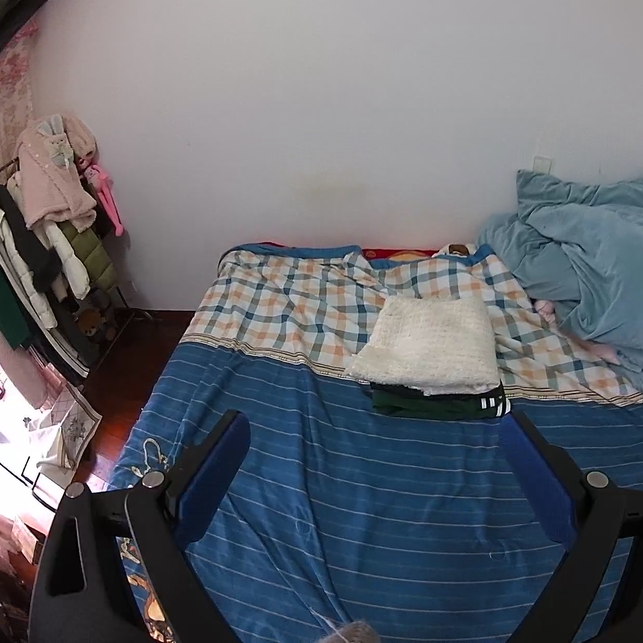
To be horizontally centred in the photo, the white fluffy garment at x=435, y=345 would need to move left.
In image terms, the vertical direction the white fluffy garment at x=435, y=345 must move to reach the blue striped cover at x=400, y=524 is down.
